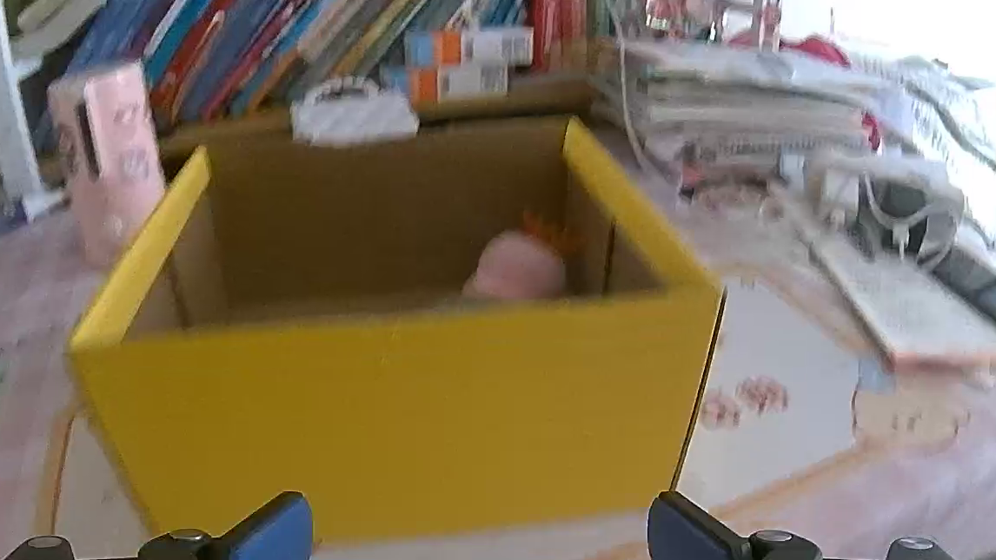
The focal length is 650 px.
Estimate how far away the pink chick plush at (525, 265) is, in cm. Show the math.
True span ≈ 5.0 cm
Edges: (477, 265), (564, 265)
Span in the image = 564 - 477 = 87 px
Distance from the camera = focal length · true span / span in the image = 650 · 5.0 / 87 = 37.4 cm
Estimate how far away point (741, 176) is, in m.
0.609
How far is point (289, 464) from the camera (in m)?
0.235
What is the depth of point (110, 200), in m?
0.452
